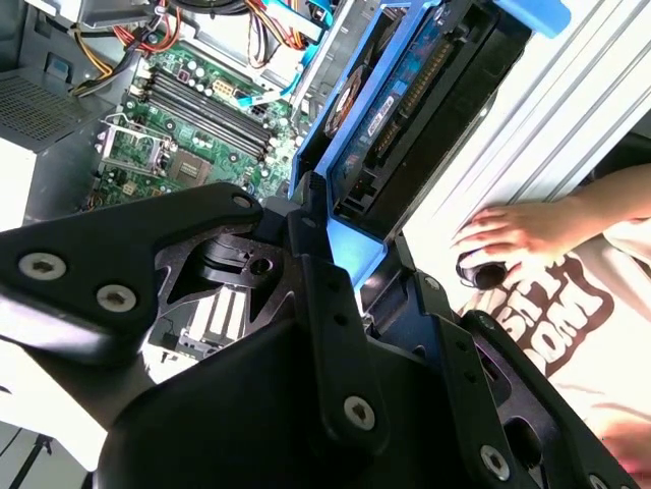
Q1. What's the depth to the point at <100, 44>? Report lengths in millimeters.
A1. 398 millimeters

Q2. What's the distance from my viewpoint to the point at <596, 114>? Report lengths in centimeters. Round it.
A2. 46 centimeters

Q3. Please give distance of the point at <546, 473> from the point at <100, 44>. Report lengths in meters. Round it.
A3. 0.48 meters

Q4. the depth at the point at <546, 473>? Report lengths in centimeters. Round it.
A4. 9 centimeters

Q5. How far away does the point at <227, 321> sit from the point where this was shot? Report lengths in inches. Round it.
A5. 19 inches

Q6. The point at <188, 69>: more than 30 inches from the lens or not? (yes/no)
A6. no

